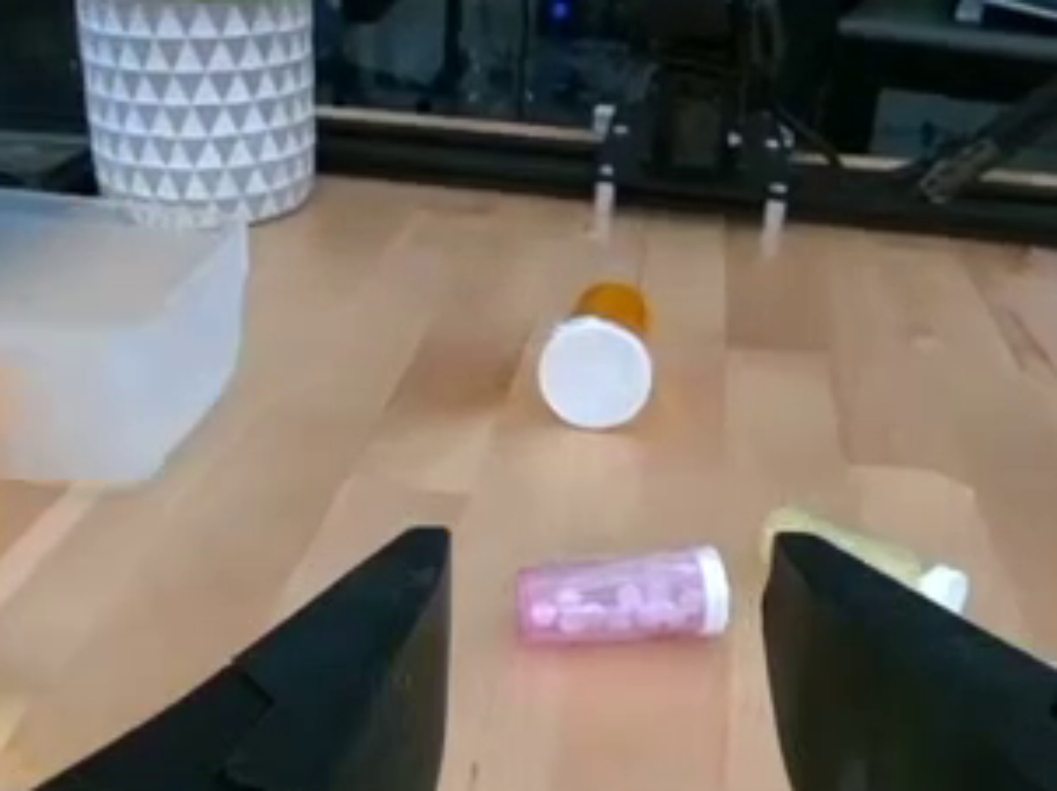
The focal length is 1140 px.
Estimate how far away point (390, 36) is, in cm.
320.8
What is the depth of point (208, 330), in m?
0.439
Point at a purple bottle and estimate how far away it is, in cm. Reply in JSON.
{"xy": [645, 596], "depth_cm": 34.1}
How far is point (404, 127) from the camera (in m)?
0.798
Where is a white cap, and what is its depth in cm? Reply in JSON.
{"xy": [596, 369], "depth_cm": 45.2}
